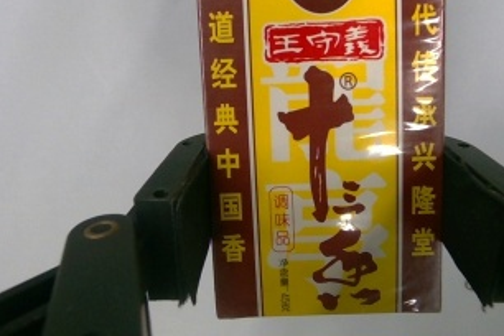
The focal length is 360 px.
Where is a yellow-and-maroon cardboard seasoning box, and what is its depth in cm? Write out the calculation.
Pixel: (320, 10)
Endpoints: (206, 129), (442, 129)
Apparent span = 442 - 206 = 236 px
Physical span: about 5.4 cm
Depth = focal length * physical span / apparent span = 360 * 5.4 / 236 = 8.2 cm
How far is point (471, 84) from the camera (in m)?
0.162
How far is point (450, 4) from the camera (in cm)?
16.6
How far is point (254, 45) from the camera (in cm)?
8.0
